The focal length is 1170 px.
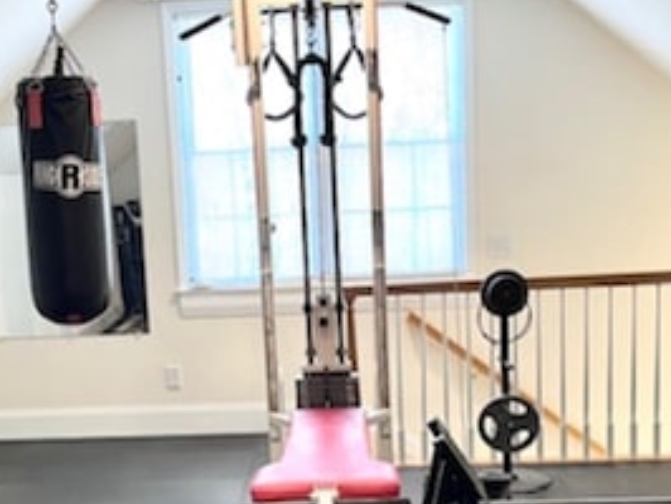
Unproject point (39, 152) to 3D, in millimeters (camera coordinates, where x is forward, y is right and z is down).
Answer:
(4420, -1117, -372)

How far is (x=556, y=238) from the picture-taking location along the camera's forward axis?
265 inches

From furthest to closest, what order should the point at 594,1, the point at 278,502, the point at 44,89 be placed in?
1. the point at 594,1
2. the point at 44,89
3. the point at 278,502

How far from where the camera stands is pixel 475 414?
6.71 metres

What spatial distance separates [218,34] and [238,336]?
5.60 feet

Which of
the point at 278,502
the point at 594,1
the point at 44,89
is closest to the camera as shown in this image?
the point at 278,502

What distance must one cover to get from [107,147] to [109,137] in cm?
6

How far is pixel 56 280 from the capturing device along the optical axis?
14.7 ft

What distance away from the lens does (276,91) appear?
22.4 feet

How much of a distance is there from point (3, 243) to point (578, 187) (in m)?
3.27

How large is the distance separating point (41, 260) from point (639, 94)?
3.65 metres

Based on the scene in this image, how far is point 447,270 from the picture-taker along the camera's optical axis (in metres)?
6.81

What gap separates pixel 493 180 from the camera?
6735 mm

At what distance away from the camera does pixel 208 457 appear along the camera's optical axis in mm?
6192

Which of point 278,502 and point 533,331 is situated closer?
point 278,502

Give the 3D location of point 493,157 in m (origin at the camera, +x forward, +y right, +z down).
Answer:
(6.73, 0.87, -0.52)

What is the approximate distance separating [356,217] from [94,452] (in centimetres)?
199

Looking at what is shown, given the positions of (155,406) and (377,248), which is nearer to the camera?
(377,248)

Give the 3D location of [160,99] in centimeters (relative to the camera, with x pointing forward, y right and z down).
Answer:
(668, -99, -85)

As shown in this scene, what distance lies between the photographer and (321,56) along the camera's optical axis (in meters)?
4.61

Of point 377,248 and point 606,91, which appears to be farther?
point 606,91

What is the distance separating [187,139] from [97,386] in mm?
1528

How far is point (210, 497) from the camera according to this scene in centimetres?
542
